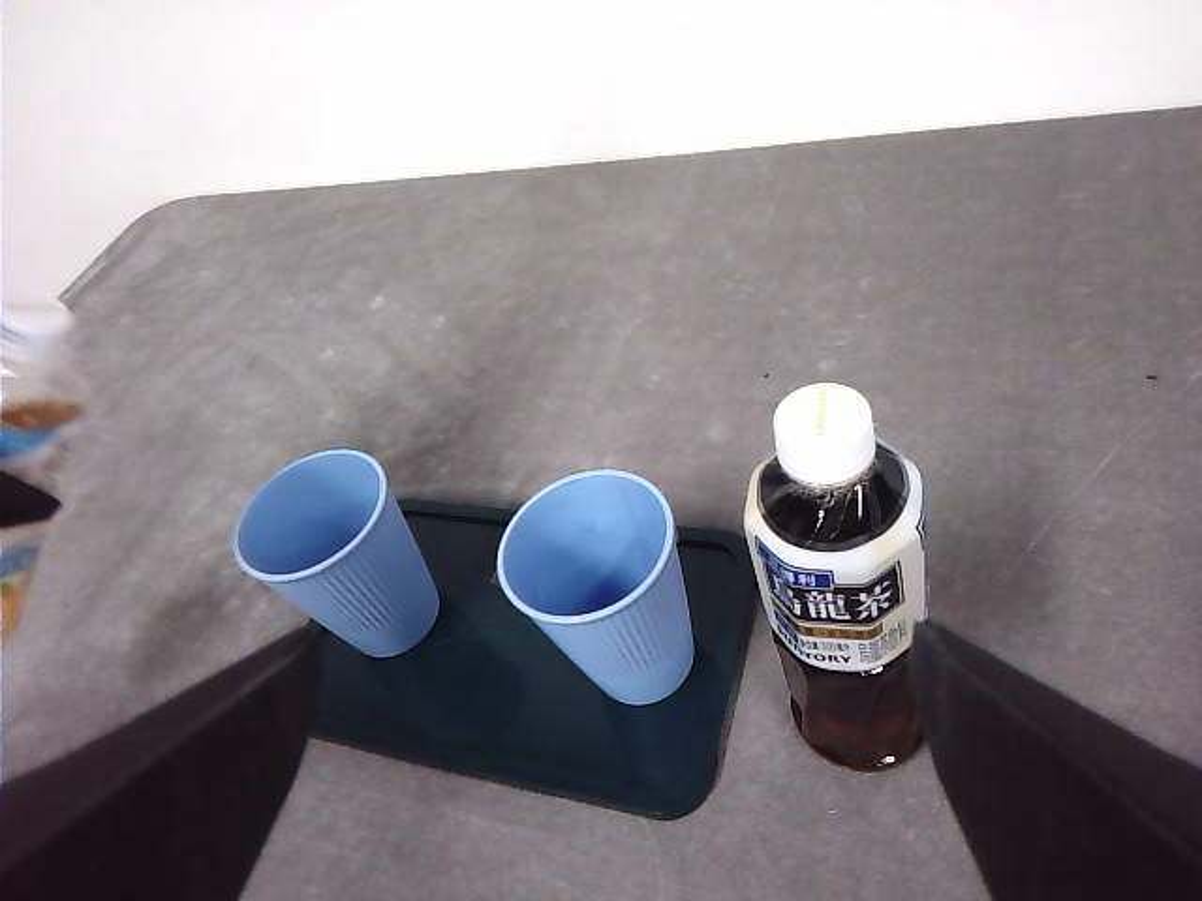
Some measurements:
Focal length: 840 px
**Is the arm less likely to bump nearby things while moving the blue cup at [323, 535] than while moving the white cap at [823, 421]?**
no

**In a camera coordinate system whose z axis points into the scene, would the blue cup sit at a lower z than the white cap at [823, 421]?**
no

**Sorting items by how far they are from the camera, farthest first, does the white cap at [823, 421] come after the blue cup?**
yes

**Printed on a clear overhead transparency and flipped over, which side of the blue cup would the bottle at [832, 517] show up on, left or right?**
left

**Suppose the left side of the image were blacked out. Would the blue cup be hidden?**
yes

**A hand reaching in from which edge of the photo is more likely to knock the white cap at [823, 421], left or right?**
right

